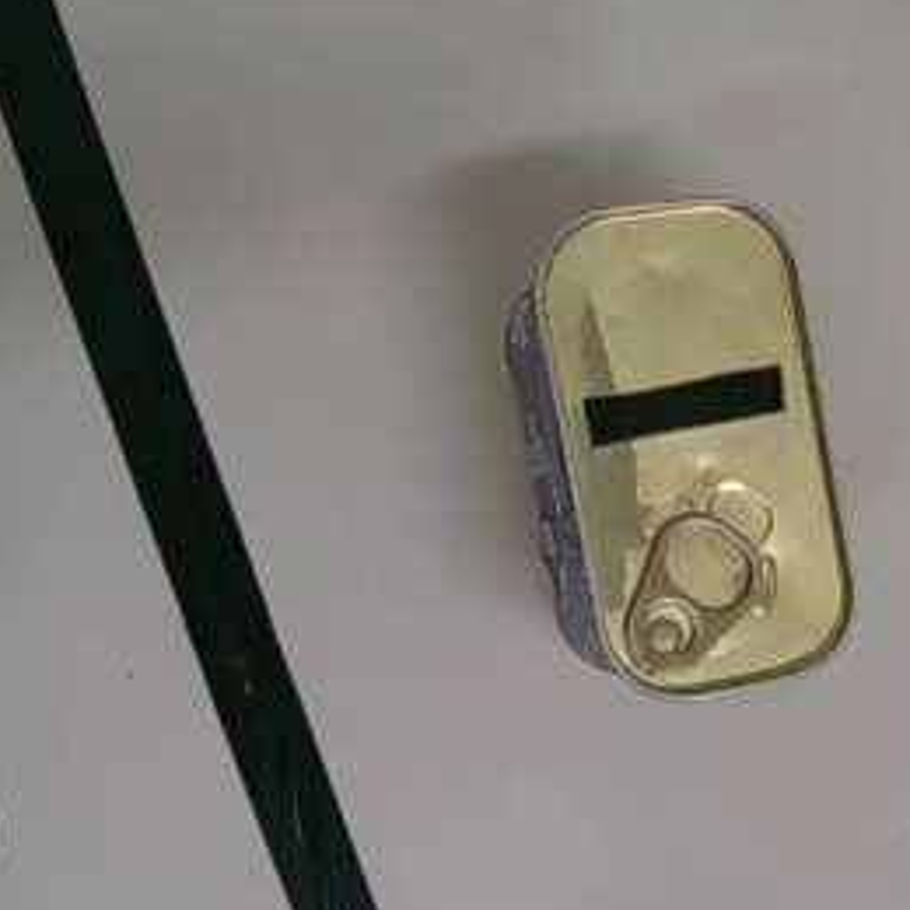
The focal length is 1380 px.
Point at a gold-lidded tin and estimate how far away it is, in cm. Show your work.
Pixel: (659, 341)
Endpoints: (633, 207), (717, 686)
Size in pixels = sqrt((717 - 633)^2 + (686 - 207)^2) = 486 px
Actual size ≈ 9.9 cm
Distance from the camera = focal length * actual size / size in pixels = 1380 * 9.9 / 486 = 28.1 cm
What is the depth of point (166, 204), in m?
0.304
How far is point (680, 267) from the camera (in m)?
0.282
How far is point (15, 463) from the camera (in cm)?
29.7
